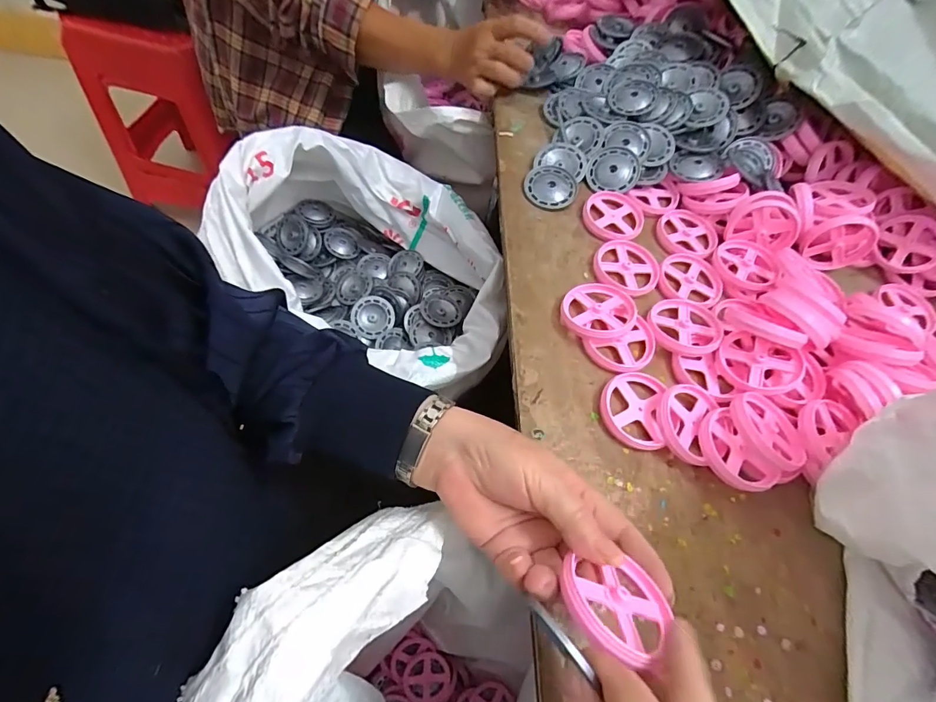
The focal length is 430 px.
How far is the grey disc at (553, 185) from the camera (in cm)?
47.4
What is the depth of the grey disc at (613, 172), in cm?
48.8
